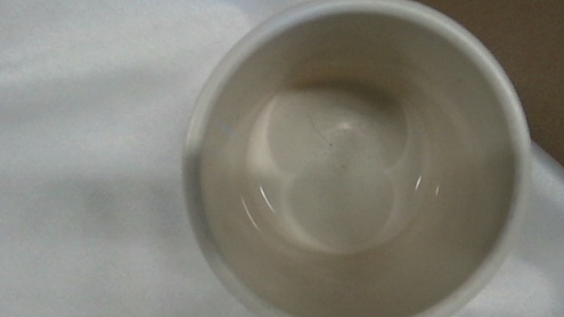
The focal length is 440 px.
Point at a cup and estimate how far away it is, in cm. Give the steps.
Pixel: (357, 147)
Opposite edges: (197, 237), (517, 99)
Span in the image = √((517 − 197)² + (237 − 99)²) = 348 px
True span ≈ 13.8 cm
Depth = focal length × true span ÷ span in the image = 440 × 13.8 ÷ 348 = 17.4 cm
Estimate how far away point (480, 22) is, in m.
0.191
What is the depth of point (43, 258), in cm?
20.2
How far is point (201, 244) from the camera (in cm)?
16.5
